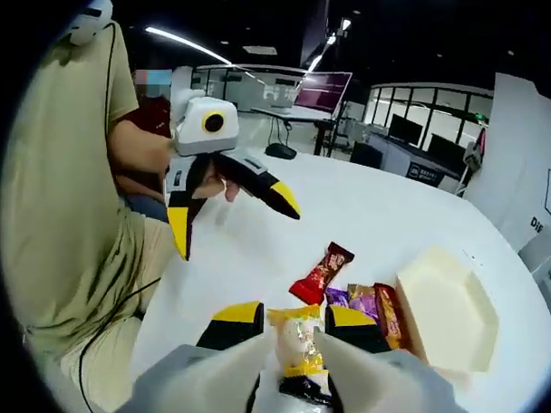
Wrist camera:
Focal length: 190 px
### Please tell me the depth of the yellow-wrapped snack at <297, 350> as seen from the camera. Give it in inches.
4.8

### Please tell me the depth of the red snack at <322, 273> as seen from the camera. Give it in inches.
7.8

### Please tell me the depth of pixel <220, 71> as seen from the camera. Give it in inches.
170.0

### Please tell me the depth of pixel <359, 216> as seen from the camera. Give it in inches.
13.4

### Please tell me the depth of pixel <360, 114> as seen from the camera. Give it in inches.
174.4

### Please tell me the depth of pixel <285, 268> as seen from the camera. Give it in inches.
8.6

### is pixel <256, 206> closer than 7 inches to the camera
no

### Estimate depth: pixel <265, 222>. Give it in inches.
11.5

